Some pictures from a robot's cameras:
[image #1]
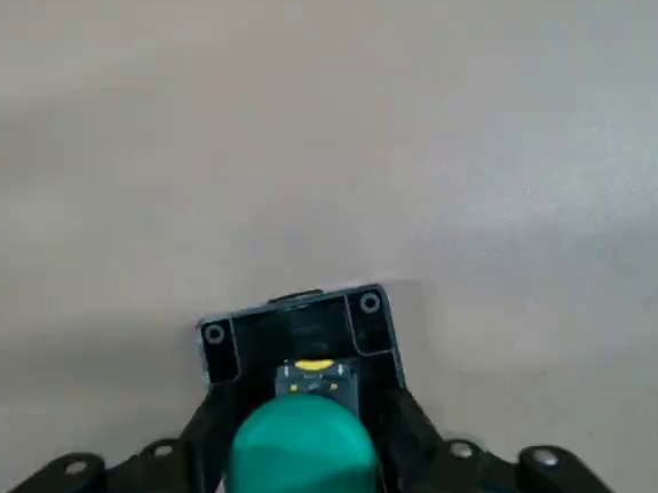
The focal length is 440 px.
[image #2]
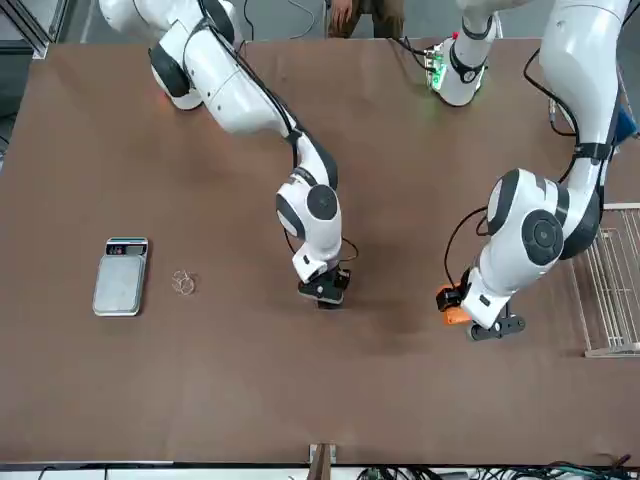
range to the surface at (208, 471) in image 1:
12 centimetres.
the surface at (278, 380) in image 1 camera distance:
15 centimetres.
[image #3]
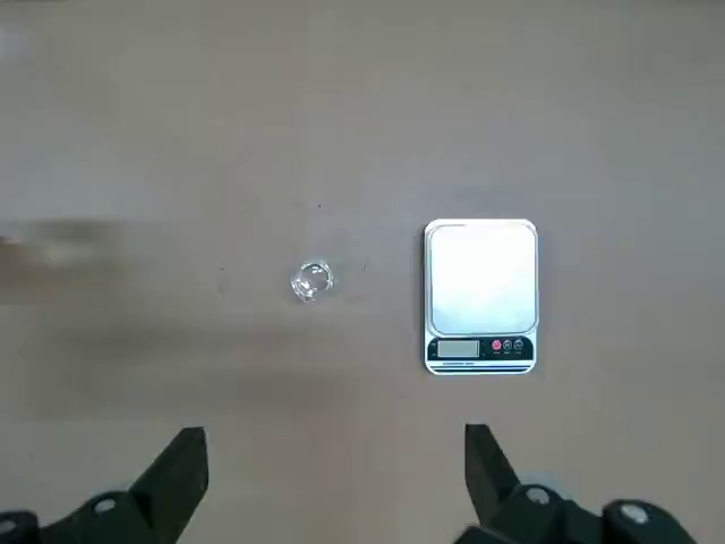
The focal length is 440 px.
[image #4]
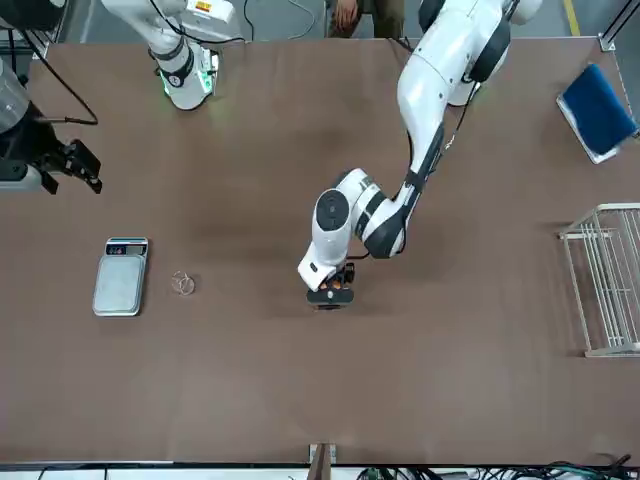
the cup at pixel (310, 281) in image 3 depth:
59 centimetres.
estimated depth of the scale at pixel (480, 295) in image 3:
56 centimetres.
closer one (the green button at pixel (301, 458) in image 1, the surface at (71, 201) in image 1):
The green button at pixel (301, 458) in image 1.
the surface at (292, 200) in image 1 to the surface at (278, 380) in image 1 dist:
8 centimetres.
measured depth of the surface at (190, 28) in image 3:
58 centimetres.
